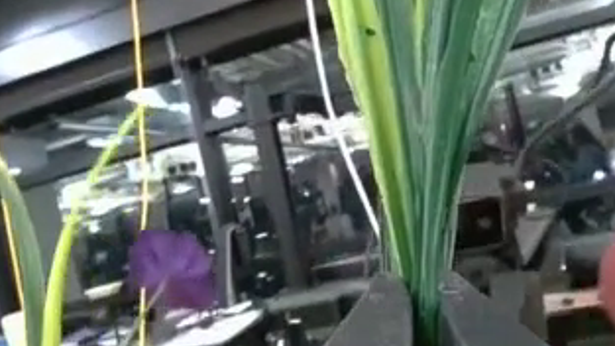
Q: distance between the point at [476, 201] and the flowers at [427, 14] in m? Roughly is fine. ~0.3 metres.
What's the depth of the flowers at [427, 14] in this frame in m? Roughly is fine. ~0.1 metres.
What's the z-distance of the point at [553, 81] from the camera in m? Roughly is fine. ~3.4 metres.
Of the point at [476, 201] and the point at [14, 79], which one is farther from the camera? The point at [14, 79].
How far away does the point at [488, 193] sit from the point where this was shot in m? Roughly is fine. ~0.4 metres.
